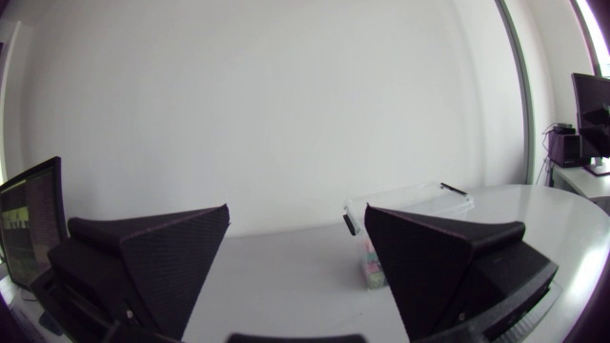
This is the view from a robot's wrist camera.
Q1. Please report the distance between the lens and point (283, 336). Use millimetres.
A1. 304 mm, roughly.

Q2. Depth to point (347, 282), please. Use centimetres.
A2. That's 44.5 cm.

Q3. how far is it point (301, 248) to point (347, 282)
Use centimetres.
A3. It comes to 23.0 cm.

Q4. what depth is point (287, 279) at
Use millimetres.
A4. It's 494 mm away.

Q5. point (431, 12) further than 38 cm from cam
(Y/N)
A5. Y

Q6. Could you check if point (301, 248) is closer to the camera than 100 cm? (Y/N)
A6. Y

